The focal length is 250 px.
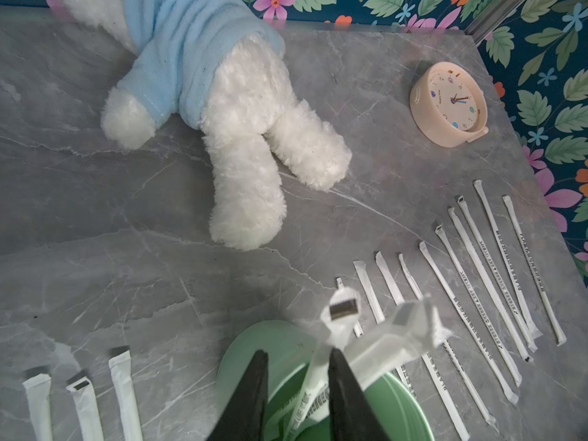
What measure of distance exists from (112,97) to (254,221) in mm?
149

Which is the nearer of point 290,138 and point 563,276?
point 290,138

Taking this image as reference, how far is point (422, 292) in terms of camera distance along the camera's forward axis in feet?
1.06

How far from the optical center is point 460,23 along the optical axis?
0.50 meters

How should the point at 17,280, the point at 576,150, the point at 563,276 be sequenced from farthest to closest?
1. the point at 576,150
2. the point at 563,276
3. the point at 17,280

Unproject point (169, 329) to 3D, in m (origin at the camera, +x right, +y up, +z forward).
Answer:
(-0.115, -0.095, 0.233)

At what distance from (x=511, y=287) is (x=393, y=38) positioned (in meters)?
0.44

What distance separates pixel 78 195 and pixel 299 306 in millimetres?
238

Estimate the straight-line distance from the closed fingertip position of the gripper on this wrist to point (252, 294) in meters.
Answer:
0.17

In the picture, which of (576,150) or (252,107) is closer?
(252,107)

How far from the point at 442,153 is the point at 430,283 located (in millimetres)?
205

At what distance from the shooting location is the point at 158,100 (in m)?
0.21

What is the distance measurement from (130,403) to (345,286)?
226mm

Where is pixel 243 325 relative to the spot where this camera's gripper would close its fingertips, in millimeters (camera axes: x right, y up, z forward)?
(-54, -49, 156)

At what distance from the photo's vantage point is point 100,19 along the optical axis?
22.0 cm

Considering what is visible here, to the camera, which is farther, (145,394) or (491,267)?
(491,267)

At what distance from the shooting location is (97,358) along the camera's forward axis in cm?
21.3

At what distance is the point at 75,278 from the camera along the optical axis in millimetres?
222

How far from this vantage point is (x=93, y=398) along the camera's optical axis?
0.21 m

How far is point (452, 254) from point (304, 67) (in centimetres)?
33.2

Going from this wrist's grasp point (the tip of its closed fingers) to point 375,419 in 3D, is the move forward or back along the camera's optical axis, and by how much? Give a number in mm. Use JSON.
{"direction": "back", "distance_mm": 33}

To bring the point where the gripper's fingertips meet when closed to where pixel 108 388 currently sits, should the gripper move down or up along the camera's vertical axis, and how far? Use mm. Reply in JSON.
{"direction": "down", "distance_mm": 81}

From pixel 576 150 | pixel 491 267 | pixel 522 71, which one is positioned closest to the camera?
pixel 491 267

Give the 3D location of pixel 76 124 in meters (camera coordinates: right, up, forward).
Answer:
(-0.215, 0.090, 0.253)

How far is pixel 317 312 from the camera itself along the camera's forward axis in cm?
27.5

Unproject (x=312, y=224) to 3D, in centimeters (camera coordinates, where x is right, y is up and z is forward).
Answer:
(2.3, -0.5, 30.0)

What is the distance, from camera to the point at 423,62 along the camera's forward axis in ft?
1.46
